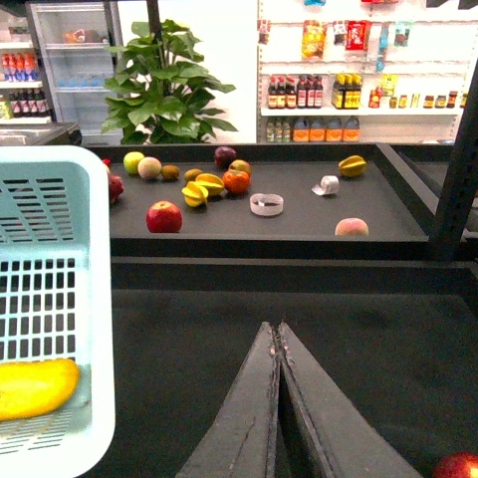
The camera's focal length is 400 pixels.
How far should the end effector advance along its axis to be level with the mango (centimeters)? Number only.
20.8
do i go right to grab the mango?
no
Camera frame question: should the TCP go up or down to point at the mango?
down
